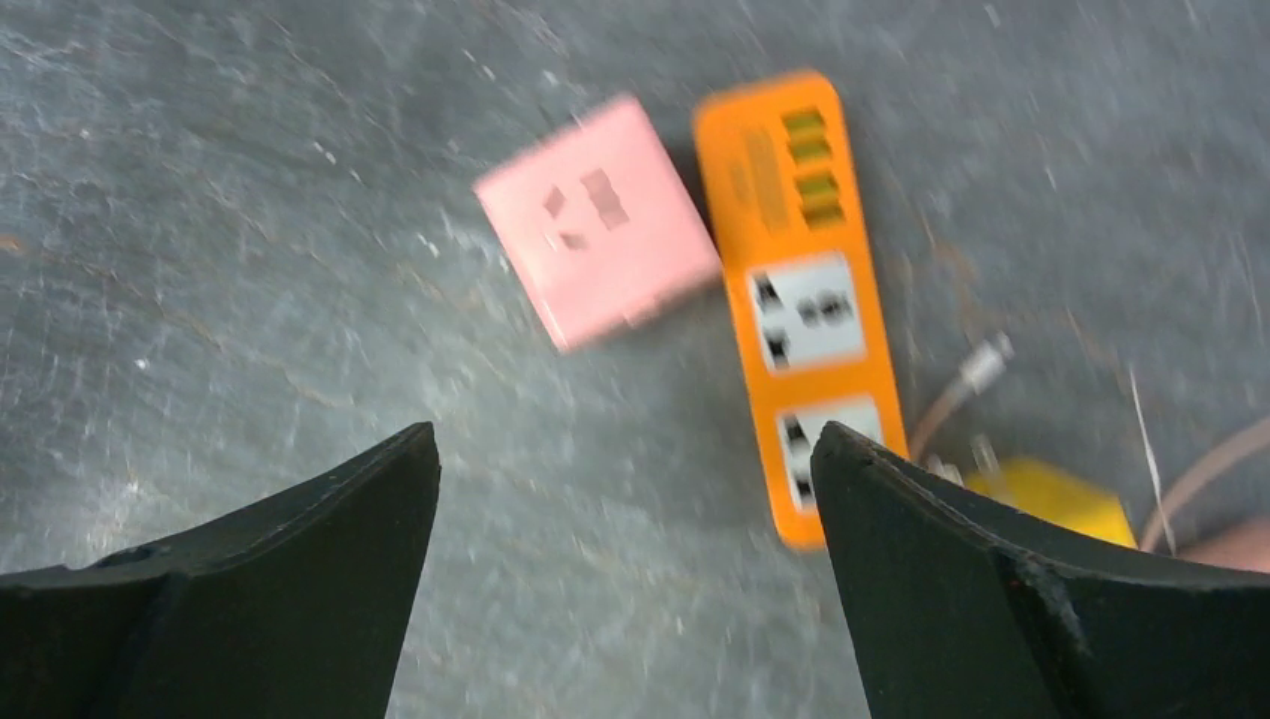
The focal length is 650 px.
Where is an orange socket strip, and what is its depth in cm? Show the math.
Position in the image: (773, 149)
Edges: (735, 324), (876, 296)
Span in the image = √((876 - 735)² + (324 - 296)²) = 144 px
True span ≈ 4.8 cm
Distance from the camera = focal length · true span / span in the image = 650 · 4.8 / 144 = 21.7 cm
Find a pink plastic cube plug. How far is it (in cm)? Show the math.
Position in the image: (589, 202)
Edges: (552, 138), (646, 317)
Span in the image = √((646 - 552)² + (317 - 138)²) = 202 px
True span ≈ 6.2 cm
Distance from the camera = focal length · true span / span in the image = 650 · 6.2 / 202 = 20.0 cm
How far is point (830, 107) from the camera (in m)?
0.213
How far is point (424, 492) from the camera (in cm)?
13.8
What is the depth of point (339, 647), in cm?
9.8
